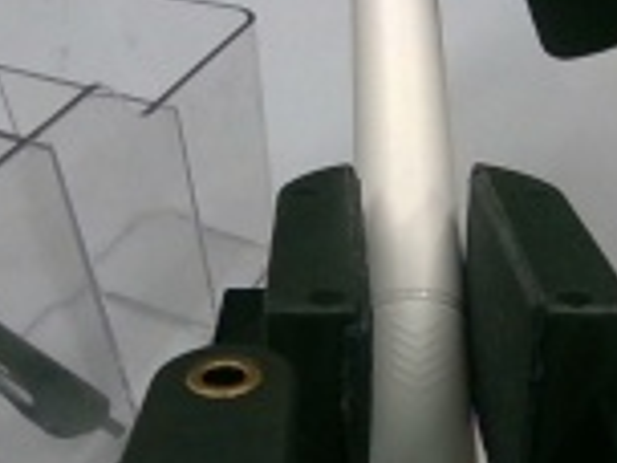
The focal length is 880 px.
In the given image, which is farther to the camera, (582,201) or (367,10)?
(582,201)

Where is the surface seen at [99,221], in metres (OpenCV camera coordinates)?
(-0.047, -0.002, 0.202)

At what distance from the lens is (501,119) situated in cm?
35.2

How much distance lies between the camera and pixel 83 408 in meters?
0.215

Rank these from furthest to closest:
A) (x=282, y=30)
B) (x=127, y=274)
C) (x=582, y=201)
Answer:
(x=282, y=30) → (x=582, y=201) → (x=127, y=274)

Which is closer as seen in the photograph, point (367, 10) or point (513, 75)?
point (367, 10)

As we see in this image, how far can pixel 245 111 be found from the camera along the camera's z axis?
24.9 cm

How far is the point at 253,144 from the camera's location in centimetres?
25.7

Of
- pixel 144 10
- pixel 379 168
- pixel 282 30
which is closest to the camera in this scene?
pixel 379 168

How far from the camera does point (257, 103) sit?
0.254 meters

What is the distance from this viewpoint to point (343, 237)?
0.088 metres

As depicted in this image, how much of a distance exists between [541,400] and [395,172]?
35 millimetres

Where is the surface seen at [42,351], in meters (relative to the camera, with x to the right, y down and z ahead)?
(-0.058, 0.027, 0.196)

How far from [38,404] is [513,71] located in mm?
258

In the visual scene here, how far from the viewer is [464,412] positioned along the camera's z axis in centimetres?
9.0

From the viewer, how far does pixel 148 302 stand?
229 mm

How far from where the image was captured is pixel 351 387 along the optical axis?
7.6 centimetres

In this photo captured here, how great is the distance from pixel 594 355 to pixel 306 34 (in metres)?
0.362

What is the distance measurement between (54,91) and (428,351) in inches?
6.79

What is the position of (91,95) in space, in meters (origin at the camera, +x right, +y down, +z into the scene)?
(-0.045, -0.028, 0.189)

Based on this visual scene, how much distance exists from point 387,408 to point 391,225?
2.0cm

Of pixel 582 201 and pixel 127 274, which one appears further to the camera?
pixel 582 201
